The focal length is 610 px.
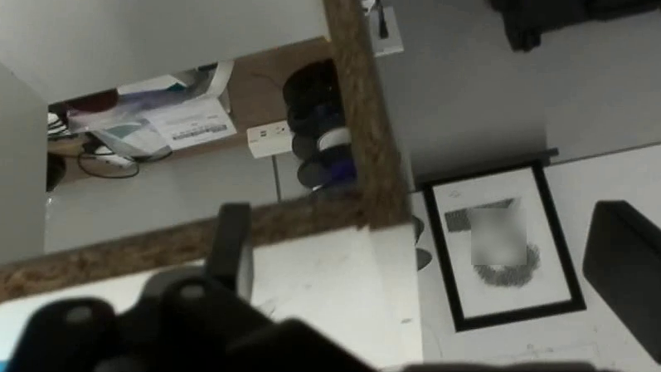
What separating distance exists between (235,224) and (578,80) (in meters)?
1.82

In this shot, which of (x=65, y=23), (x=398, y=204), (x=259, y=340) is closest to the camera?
(x=259, y=340)

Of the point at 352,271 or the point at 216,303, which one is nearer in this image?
the point at 216,303

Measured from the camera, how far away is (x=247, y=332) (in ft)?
0.31

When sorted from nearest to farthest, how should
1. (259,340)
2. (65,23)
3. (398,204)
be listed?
(259,340), (398,204), (65,23)

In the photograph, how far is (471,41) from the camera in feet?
6.20

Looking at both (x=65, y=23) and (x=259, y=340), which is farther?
(x=65, y=23)

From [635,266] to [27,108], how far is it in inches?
20.36

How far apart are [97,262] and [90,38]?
15.88 inches

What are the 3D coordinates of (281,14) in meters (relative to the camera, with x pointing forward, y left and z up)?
(0.542, 0.044, 0.153)

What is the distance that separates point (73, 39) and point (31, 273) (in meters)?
0.40

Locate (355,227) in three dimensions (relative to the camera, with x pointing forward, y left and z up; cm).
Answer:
(16.2, -0.7, -1.1)

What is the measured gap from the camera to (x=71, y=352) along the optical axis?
0.09 metres

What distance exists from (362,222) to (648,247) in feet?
0.22

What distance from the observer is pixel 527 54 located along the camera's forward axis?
6.028ft

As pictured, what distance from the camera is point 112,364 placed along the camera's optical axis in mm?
98

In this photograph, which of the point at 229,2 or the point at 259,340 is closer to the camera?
the point at 259,340

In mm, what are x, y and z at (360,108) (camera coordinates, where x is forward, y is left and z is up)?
(178, -9, 23)

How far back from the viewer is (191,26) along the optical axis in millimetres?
530

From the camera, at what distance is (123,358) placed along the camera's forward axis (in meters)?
0.10

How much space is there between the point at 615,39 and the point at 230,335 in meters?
1.96

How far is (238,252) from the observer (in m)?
0.13

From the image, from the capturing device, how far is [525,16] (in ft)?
5.51
